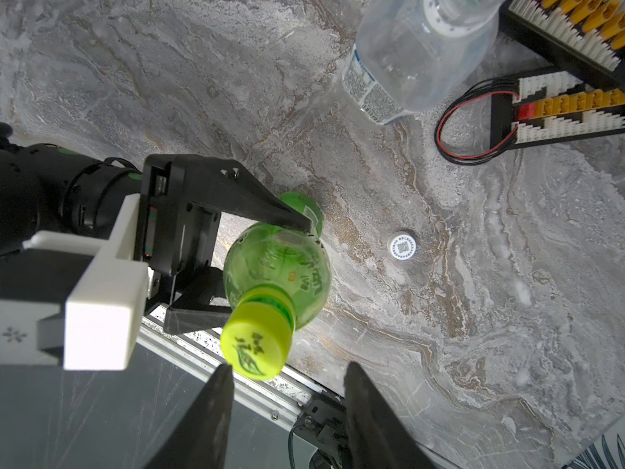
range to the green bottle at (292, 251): 15.0 centimeters
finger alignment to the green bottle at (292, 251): right by 0.0 centimeters and up by 1.1 centimeters
